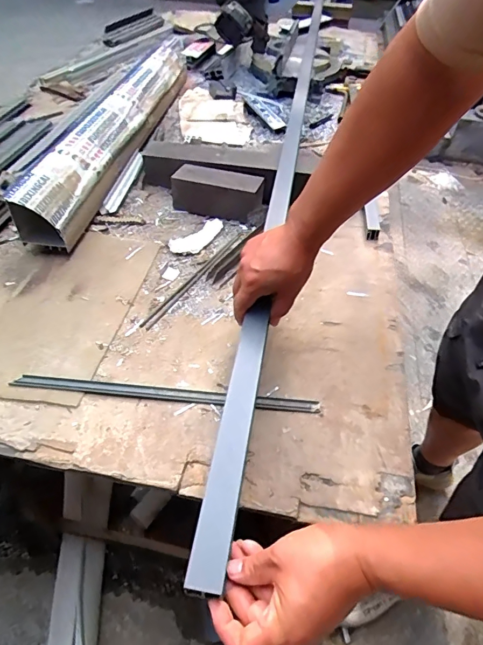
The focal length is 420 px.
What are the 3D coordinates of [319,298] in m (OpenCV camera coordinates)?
(0.145, -0.045, 0.782)

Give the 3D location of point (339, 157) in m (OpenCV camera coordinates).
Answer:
(0.111, -0.187, 0.474)

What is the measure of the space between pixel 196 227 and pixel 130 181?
23.0cm

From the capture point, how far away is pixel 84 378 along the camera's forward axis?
639 millimetres

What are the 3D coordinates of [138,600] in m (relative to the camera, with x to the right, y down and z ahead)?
(-0.249, 0.675, 1.060)

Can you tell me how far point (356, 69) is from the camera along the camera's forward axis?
1683 mm

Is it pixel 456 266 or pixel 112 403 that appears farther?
pixel 456 266

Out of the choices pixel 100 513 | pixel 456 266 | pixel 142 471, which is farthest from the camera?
pixel 456 266

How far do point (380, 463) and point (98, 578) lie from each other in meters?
0.85

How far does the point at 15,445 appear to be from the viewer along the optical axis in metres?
0.56

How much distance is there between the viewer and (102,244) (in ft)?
2.86

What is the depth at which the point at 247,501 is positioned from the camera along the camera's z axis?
0.52 m

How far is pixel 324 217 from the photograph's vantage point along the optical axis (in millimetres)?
521

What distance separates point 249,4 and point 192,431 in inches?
66.79

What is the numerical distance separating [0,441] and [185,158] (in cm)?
73.4

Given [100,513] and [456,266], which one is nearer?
[100,513]

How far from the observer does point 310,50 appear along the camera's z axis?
1629 mm

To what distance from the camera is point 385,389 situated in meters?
0.63

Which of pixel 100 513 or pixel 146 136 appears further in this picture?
pixel 146 136

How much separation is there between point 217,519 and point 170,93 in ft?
4.54

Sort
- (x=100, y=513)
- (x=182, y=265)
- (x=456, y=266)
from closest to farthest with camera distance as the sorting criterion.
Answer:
(x=182, y=265) < (x=100, y=513) < (x=456, y=266)

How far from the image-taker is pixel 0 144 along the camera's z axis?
1.13m

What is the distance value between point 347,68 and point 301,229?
1.46 meters
